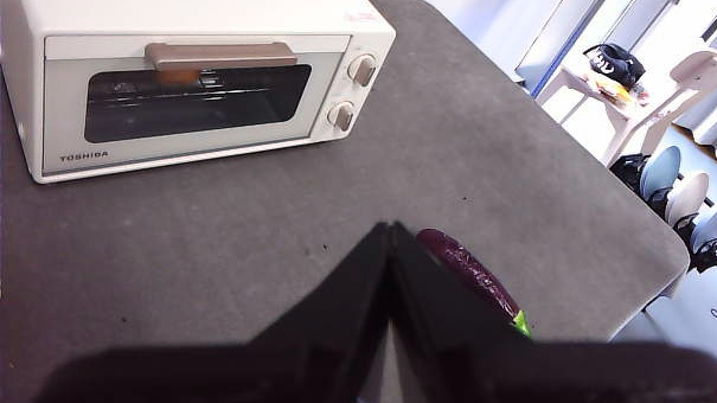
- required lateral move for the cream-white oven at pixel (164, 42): Left
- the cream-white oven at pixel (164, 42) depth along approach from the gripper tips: 35.3 centimetres
